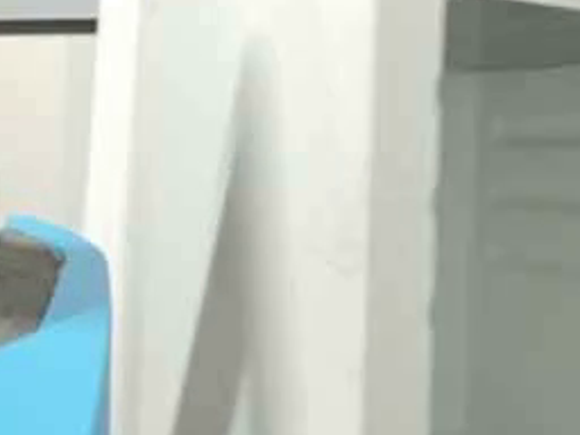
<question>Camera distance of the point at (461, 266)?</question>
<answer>76.8 cm</answer>
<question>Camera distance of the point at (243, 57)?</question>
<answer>46.4 cm</answer>
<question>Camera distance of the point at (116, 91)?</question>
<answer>39.8 cm</answer>
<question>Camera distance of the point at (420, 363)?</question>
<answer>40.2 cm</answer>
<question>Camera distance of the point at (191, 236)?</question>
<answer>51.0 cm</answer>
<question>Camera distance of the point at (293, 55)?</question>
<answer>42.8 cm</answer>
